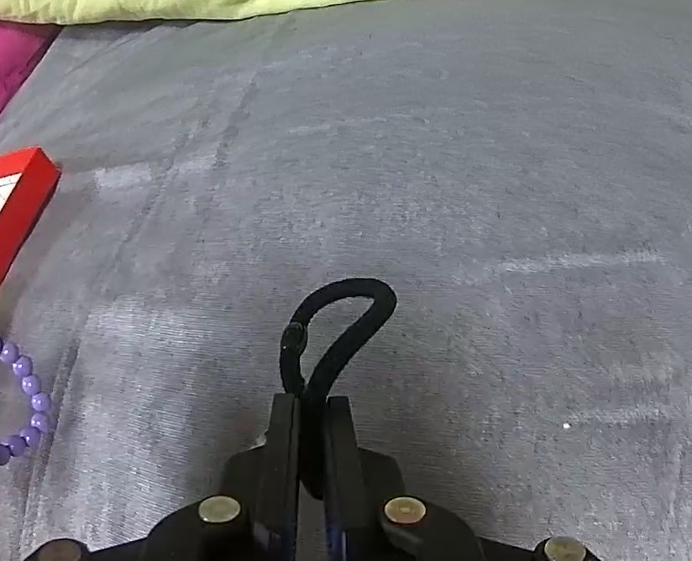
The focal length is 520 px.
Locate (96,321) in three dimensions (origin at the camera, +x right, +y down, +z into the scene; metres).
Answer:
(-0.135, 0.023, 0.257)

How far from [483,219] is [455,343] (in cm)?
6.6

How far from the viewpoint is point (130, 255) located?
28.2cm

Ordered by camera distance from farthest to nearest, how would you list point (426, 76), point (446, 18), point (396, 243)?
point (446, 18) → point (426, 76) → point (396, 243)

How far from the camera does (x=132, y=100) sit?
0.402 meters

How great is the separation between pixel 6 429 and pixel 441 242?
0.814 feet

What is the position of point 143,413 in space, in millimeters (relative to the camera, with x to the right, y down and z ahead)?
(-92, 62, 219)

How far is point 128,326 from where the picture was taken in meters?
0.250

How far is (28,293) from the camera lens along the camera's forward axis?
286 mm

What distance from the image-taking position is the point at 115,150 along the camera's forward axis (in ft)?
1.177

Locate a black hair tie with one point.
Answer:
(337, 327)

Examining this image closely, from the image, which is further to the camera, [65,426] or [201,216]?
[201,216]

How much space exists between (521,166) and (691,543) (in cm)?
19.3

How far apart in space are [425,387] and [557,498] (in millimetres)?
67

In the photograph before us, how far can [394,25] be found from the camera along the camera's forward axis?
1.211 ft

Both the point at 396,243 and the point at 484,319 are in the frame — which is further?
the point at 396,243

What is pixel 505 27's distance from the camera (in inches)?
13.19

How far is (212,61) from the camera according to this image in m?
0.404
